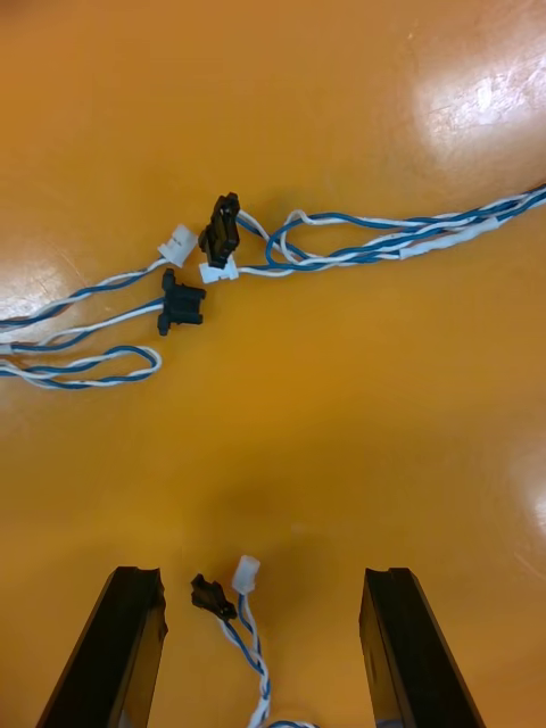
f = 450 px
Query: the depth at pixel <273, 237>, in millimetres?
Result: 103
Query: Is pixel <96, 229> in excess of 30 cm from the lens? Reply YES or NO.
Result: NO
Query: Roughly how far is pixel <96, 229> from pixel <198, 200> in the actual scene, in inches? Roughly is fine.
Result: 1
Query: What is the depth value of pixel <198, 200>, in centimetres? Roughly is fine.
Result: 11
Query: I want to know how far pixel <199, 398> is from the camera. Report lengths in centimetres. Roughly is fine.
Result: 12
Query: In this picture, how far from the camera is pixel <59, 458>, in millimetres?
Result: 119
